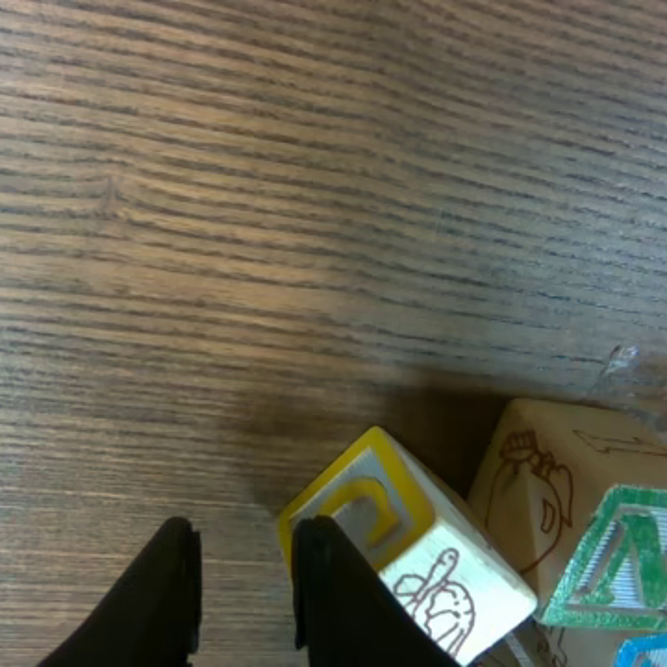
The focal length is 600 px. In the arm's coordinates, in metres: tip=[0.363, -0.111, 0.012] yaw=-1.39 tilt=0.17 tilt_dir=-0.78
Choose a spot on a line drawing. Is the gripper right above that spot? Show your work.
Line drawing: at (551, 471)
Going straight down, the gripper lands at: (233, 463)
Offset right in the picture ≈ 0.055 m
Offset up in the picture ≈ 0.005 m
Picture right, in the arm's axes = (cos(yaw), sin(yaw)) = (cos(-1.39), sin(-1.39)) = (0.180, -0.984)
Picture up, in the arm's axes = (-sin(yaw), cos(yaw)) = (0.984, 0.180)
Move = offset right * picture right + offset up * picture up = 0.055 * (0.180, -0.984) + 0.005 * (0.984, 0.180) = (0.015, -0.053) m
Target = tip + move = (0.363, -0.111) + (0.015, -0.053) = (0.378, -0.164) m
Length of the move = sqrt(0.015^2 + (-0.053)^2) = 0.055 m
Lined up (within 0.02 m)? 0.055 >= 0.02, so no
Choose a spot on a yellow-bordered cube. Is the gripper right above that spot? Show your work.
Yellow-bordered cube: at (375, 528)
Going straight down, the gripper lands at: (233, 463)
Offset right in the picture ≈ 0.022 m
Offset up in the picture ≈ -0.002 m
Picture right, in the arm's axes = (cos(yaw), sin(yaw)) = (cos(-1.39), sin(-1.39)) = (0.180, -0.984)
Picture up, in the arm's axes = (-sin(yaw), cos(yaw)) = (0.984, 0.180)
Move = offset right * picture right + offset up * picture up = 0.022 * (0.180, -0.984) + (-0.002) * (0.984, 0.180) = (0.002, -0.022) m
Target = tip + move = (0.363, -0.111) + (0.002, -0.022) = (0.365, -0.133) m
Length of the move = sqrt(0.002^2 + (-0.022)^2) = 0.022 m
Lined up (within 0.02 m)? 0.022 >= 0.02, so no
